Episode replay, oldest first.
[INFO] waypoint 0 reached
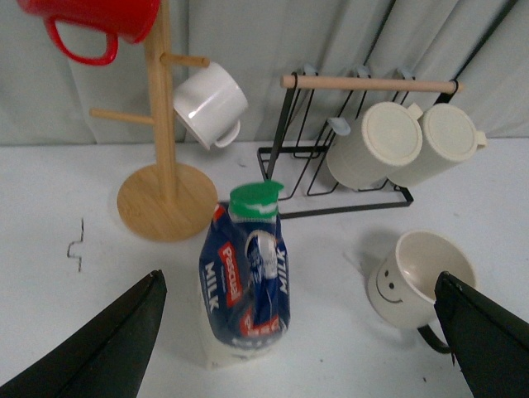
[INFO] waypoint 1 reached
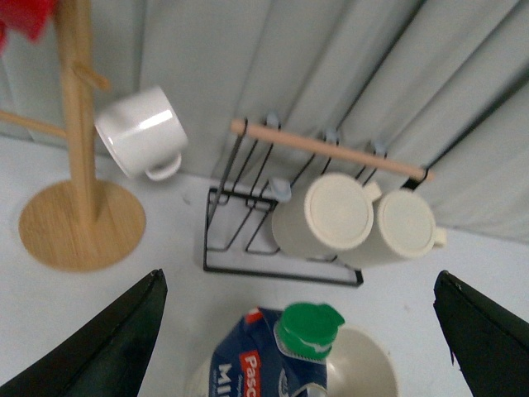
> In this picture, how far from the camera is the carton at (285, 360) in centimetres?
Around 16.3 centimetres.
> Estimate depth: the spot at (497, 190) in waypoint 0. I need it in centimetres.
Around 58.3 centimetres.
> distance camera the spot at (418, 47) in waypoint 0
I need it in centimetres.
Around 42.7 centimetres.
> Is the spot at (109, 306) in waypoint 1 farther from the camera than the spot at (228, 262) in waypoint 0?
No.
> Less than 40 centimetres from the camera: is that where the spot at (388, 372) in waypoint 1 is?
Yes.
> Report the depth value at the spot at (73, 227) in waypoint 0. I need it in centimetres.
Around 39.6 centimetres.
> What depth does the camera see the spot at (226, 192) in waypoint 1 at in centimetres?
Around 46.8 centimetres.
